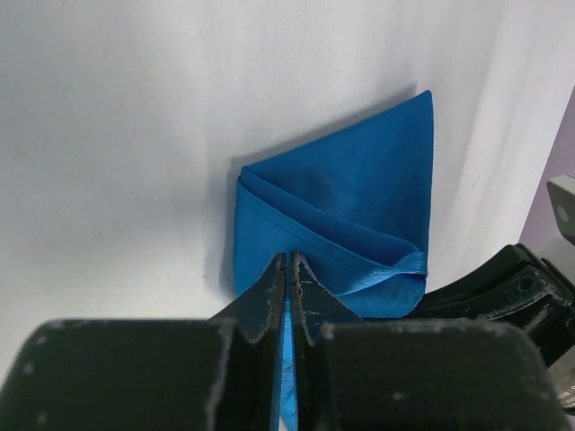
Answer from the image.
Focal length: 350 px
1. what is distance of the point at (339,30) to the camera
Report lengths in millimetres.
It's 175 mm away.
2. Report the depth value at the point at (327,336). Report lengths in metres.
I'd estimate 0.04 m.
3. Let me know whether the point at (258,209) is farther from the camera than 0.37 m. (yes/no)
no
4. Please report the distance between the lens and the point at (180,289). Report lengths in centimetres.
It's about 17 cm away.
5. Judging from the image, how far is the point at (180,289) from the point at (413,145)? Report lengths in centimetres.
Best guess: 17 cm.
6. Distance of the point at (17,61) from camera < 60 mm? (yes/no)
no
